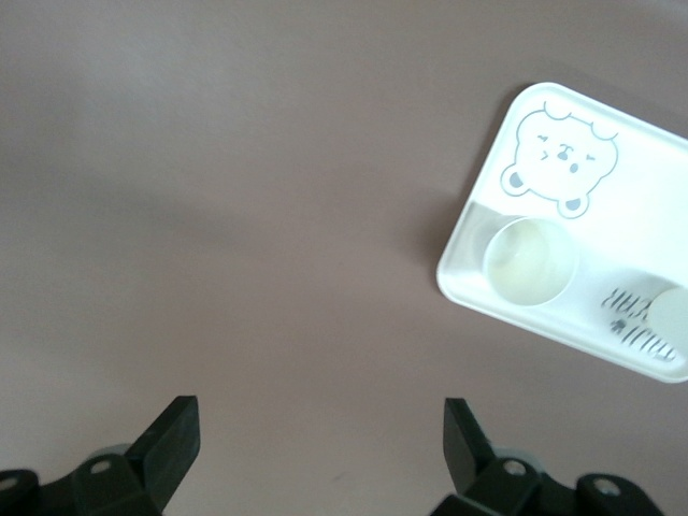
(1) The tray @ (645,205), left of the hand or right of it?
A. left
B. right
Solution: B
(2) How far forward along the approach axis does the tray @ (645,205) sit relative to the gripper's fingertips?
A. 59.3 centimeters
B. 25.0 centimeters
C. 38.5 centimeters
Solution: B
